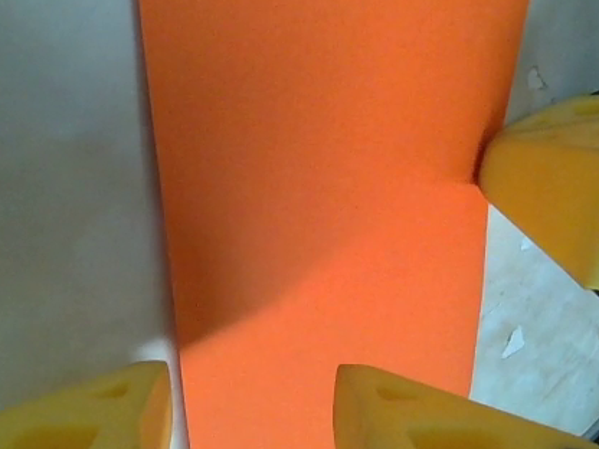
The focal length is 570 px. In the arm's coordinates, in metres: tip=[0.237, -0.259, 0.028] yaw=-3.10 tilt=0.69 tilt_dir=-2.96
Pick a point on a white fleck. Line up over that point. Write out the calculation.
White fleck: at (514, 341)
Where the gripper would land: (201, 347)
Offset right in the image ≈ 0.128 m
Offset up in the image ≈ -0.056 m
Image right, in the arm's axes = (cos(yaw), sin(yaw)) = (cos(-3.10), sin(-3.10)) = (-0.999, -0.042)
Image up, in the arm's axes = (-sin(yaw), cos(yaw)) = (0.042, -0.999)
Move = offset right × image right + offset up × image up = 0.128 × (-0.999, -0.042) + (-0.056) × (0.042, -0.999) = (-0.130, 0.051) m
Goal = tip + move = (0.237, -0.259) + (-0.130, 0.051) = (0.107, -0.208) m
Length of the move = √((-0.130)² + 0.051²) = 0.140 m
Already lined up (within 0.02 m)? 0.140 ≥ 0.02, so no
